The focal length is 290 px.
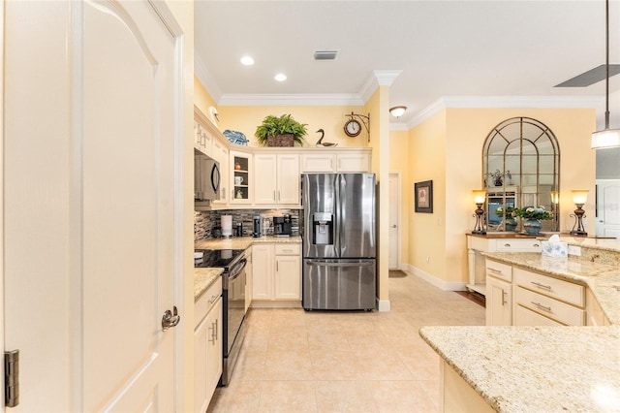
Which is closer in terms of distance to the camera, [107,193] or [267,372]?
[107,193]

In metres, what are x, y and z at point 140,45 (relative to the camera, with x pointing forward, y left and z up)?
(0.90, 0.53, 0.51)

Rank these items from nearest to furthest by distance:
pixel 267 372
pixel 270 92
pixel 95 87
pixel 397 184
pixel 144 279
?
pixel 95 87, pixel 144 279, pixel 267 372, pixel 270 92, pixel 397 184

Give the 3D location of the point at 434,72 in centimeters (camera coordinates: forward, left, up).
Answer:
(362, -158, 170)

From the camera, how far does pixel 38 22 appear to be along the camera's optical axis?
538mm

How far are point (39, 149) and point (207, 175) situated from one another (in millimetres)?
1854

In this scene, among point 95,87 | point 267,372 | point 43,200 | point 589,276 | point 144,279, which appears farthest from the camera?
point 267,372

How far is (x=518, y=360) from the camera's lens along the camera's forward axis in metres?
0.84

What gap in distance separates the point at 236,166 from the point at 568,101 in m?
5.18

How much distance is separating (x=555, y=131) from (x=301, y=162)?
406 centimetres

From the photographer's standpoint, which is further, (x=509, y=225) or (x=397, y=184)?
(x=397, y=184)

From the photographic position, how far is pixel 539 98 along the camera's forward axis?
14.6 ft

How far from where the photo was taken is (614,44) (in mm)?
2924

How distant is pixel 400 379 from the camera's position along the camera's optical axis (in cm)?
224

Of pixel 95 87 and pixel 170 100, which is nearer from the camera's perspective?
pixel 95 87

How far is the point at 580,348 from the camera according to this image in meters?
0.90

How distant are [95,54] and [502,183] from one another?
5.19 metres

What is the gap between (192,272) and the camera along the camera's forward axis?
1.33 meters

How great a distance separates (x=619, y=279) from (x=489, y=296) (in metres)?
0.89

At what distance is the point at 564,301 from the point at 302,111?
369 centimetres

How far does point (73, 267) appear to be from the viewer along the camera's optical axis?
0.62 meters

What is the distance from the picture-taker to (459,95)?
4395 mm

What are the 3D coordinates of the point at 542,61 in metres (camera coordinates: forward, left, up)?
(3.36, -2.74, 1.70)
